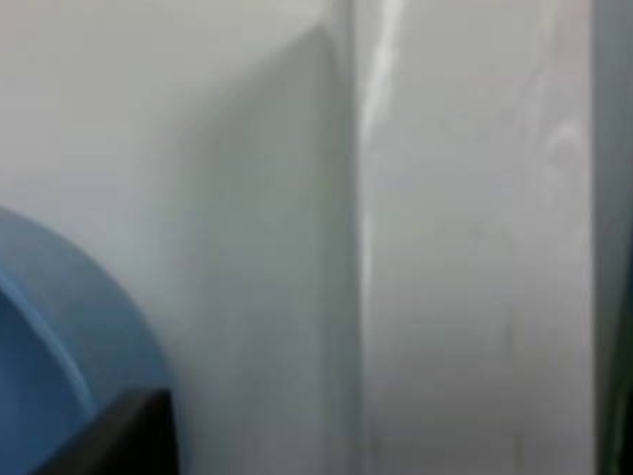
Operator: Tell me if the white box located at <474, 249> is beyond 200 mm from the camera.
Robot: no
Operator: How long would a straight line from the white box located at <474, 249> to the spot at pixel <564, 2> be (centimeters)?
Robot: 2.9 cm
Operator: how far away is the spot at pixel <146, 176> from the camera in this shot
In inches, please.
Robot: 6.8 in
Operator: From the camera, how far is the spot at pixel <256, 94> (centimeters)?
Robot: 17.2 cm
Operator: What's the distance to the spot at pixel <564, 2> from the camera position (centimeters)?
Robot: 9.4 cm
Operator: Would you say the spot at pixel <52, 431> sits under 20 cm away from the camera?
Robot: yes
